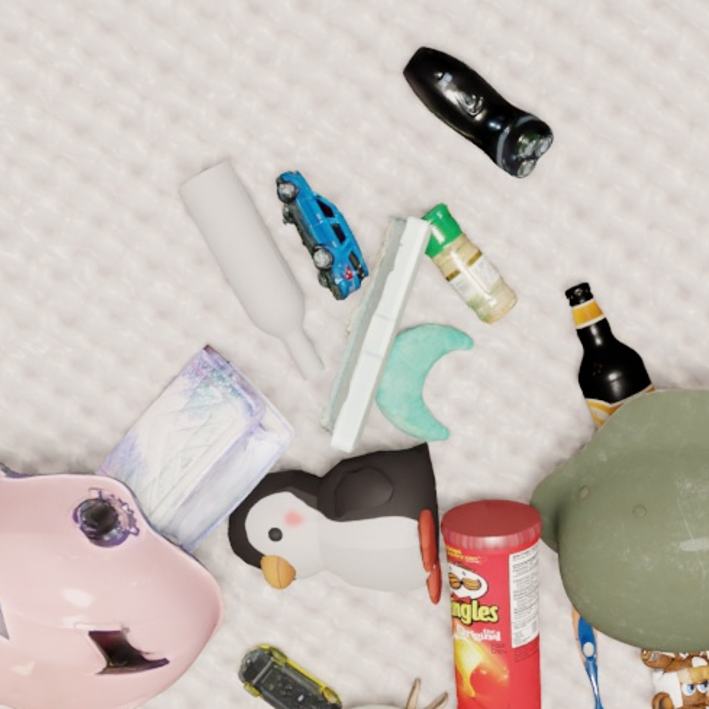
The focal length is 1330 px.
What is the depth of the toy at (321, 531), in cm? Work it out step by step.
Opposite edges: (227, 524), (440, 524)
Real size ~ 18.7 cm
Size in the image = 440 - 227 = 213 px
Distance = focal length * real size / size in the image = 1330 * 18.7 / 213 = 116.8 cm
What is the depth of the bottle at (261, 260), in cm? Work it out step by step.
Opposite edges: (200, 171), (320, 386)
Real size ~ 21.4 cm
Size in the image = sqrt((320 - 200)**2 + (386 - 171)**2) = 246 px
Distance = focal length * real size / size in the image = 1330 * 21.4 / 246 = 115.7 cm
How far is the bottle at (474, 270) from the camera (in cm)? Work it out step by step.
Opposite edges: (423, 214), (503, 316)
Real size ~ 11.3 cm
Size in the image = sqrt((503 - 423)**2 + (316 - 214)**2) = 130 px
Distance = focal length * real size / size in the image = 1330 * 11.3 / 130 = 115.6 cm
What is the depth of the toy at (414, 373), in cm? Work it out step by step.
Opposite edges: (438, 324), (408, 435)
Real size ~ 10.3 cm
Size in the image = sqrt((438 - 408)**2 + (435 - 324)**2) = 115 px
Distance = focal length * real size / size in the image = 1330 * 10.3 / 115 = 119.1 cm
